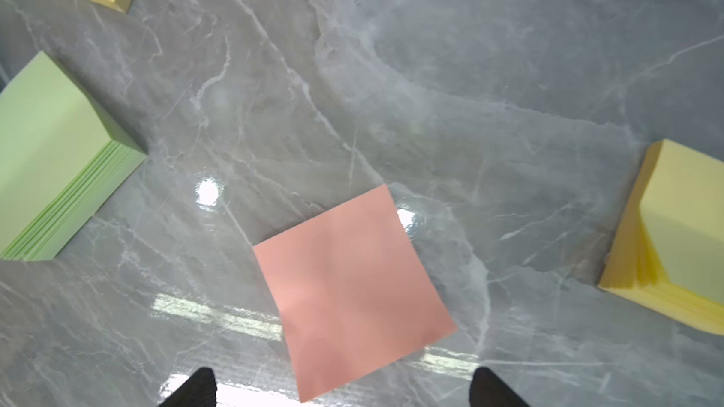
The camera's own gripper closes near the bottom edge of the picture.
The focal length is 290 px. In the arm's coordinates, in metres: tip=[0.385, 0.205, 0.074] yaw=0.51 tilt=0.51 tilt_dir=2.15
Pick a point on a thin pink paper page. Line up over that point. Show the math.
Thin pink paper page: at (362, 309)
Where the gripper would land: (349, 327)
Error right in the image ~ 0.006 m
Error up in the image ~ 0.009 m
Image right, in the arm's axes = (cos(yaw), sin(yaw)) = (cos(0.51), sin(0.51)) = (0.873, 0.488)
Image up, in the arm's axes = (-sin(yaw), cos(yaw)) = (-0.488, 0.873)
Move = error right * image right + error up * image up = 0.006 * (0.873, 0.488) + 0.009 * (-0.488, 0.873) = (0.001, 0.011) m
New position = tip + move = (0.385, 0.205) + (0.001, 0.011) = (0.386, 0.216) m
Length of the move = sqrt(0.001**2 + 0.011**2) = 0.011 m
Lined up already (within 0.02 m)? 0.011 < 0.02, so yes
